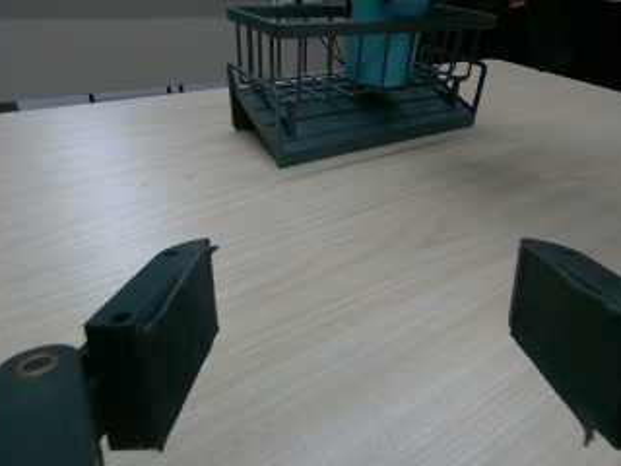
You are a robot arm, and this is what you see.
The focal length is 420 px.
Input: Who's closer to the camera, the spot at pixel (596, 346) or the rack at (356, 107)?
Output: spot at pixel (596, 346)
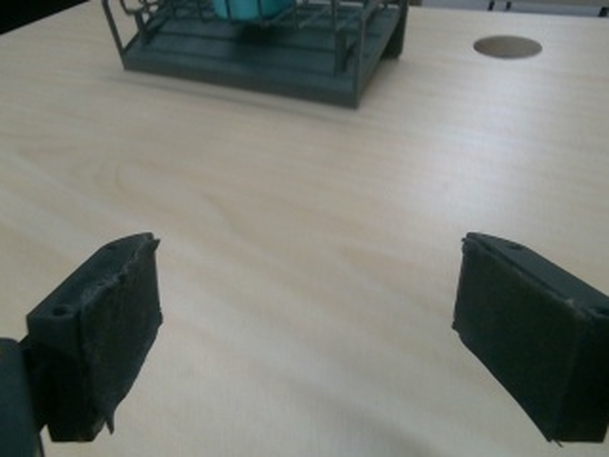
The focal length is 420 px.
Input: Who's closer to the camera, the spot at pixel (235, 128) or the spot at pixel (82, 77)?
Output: spot at pixel (235, 128)
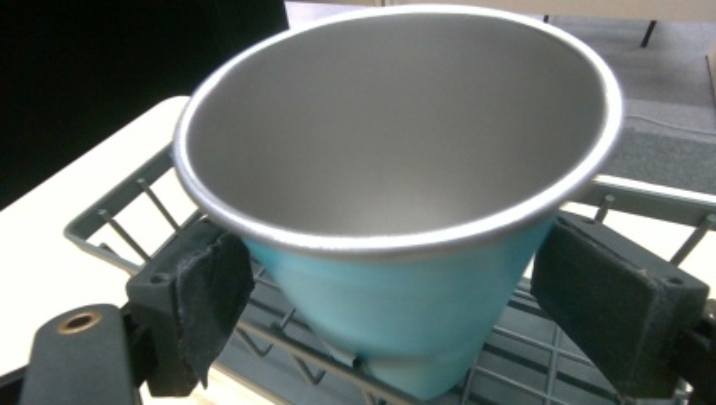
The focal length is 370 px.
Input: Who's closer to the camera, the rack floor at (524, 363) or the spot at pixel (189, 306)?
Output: spot at pixel (189, 306)
